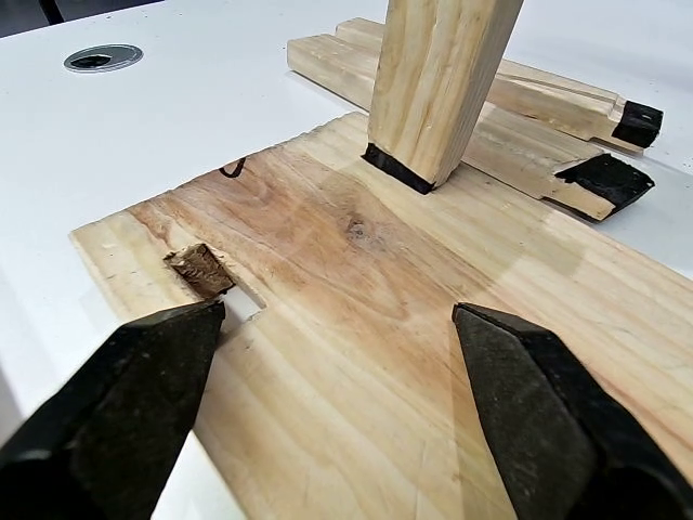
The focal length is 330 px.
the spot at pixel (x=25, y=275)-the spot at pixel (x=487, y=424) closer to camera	the spot at pixel (x=487, y=424)
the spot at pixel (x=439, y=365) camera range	96 millimetres
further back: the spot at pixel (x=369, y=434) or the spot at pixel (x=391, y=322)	the spot at pixel (x=391, y=322)
